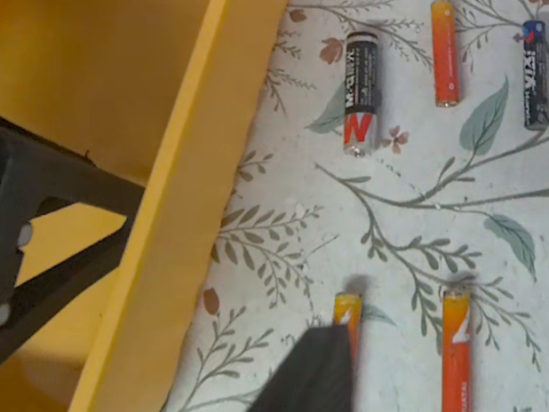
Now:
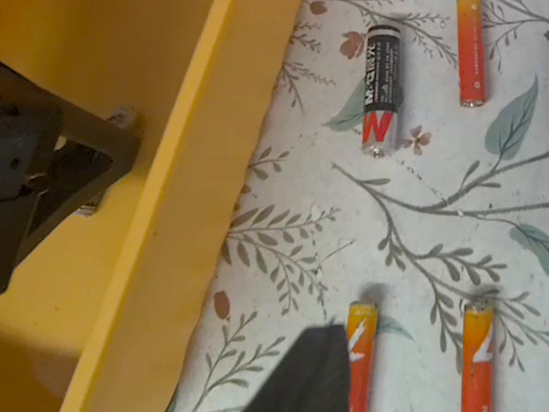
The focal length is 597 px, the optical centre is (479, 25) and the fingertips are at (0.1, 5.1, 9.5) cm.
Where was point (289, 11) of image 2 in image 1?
[273, 20]
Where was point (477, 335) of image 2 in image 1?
[455, 318]
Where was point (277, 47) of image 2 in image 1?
[262, 54]
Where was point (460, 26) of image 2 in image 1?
[434, 31]
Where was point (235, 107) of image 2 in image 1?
[227, 113]
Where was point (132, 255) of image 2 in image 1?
[134, 262]
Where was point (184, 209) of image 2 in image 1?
[181, 214]
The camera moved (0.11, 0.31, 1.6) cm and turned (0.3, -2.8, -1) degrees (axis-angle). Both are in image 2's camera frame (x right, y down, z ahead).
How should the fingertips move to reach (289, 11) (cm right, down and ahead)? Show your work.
In image 1: (273, 20)
Lens distortion: small, but non-square pixels can throw off triangulation
Estimated depth ≈ 24.7 cm
Right of the camera = (x − centre x) × depth / focal length = (289 − 479) × 24.7 / 597 = -7.9 cm
Down from the camera = (y − centre y) × depth / focal length = (11 − 25) × 24.7 / 597 = -0.6 cm
Offset = (right, down, depth) − fingertips = (-7.9, -0.6, 24.7) − (0.1, 5.1, 9.5) = (-8.0, -5.7, 15.2) cm
Between the fingers? no
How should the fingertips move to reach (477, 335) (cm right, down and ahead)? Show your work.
In image 1: (455, 318)
Lens distortion: small
Without the rotation = (455, 318) rotated by (-0.3, 2.8, 1) degrees = (479, 321)
Shift in y = 321 − 335 = -14 px
Pixels from centre = 321 − 25 = 296 px
Depth = (focal length × move down − pixels from centre × move ahead) / shift = (597 × 0.31 − 296 × 1.6) / (-14) = (185.07 − 473.6) / (-14) = -288.53 / (-14) = 20.6 cm
Right of the camera ≈ -0.1 cm
Down from the camera ≈ 10.0 cm
Offset = (right, down, depth) − fingertips = (-0.1, 10.0, 20.6) − (0.1, 5.1, 9.5) = (-0.2, 4.9, 11.1) cm
Between the fingers? no
